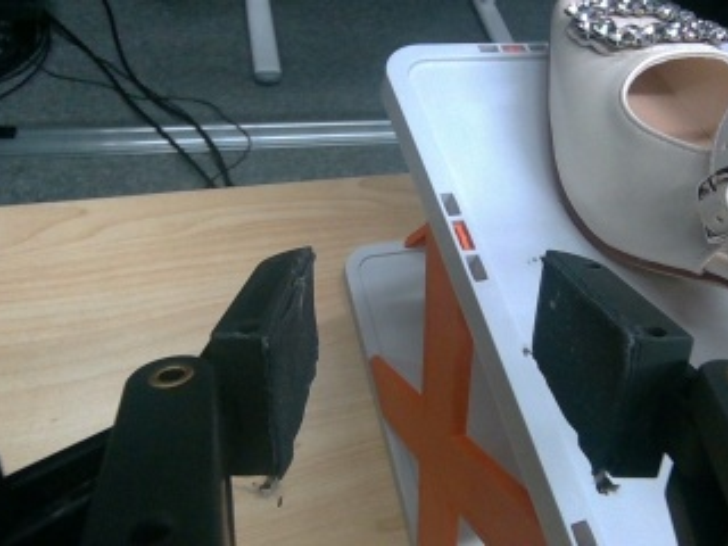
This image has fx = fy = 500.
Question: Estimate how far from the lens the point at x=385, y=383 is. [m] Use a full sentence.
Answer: From where the picture was taken, the point at x=385, y=383 is about 0.288m away.

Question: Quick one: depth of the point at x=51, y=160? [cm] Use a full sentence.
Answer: The distance from the camera to the point at x=51, y=160 is 112.2cm.

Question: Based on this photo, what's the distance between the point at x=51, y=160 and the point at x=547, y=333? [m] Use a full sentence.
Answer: The estimated distance from the point at x=547, y=333 to the point at x=51, y=160 is 1.289m.

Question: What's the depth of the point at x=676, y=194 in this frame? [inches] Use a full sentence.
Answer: Along the camera's viewing axis, the point at x=676, y=194 is 5.4in out.

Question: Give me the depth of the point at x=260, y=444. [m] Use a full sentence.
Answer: The point at x=260, y=444 has a depth from the camera of 0.077m.

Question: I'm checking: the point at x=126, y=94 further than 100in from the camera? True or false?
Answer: false

